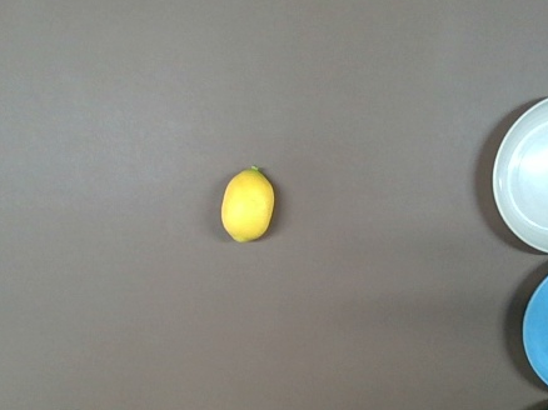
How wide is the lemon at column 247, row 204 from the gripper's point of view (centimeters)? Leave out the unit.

6.3

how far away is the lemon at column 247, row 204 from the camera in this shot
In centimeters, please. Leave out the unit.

57.2

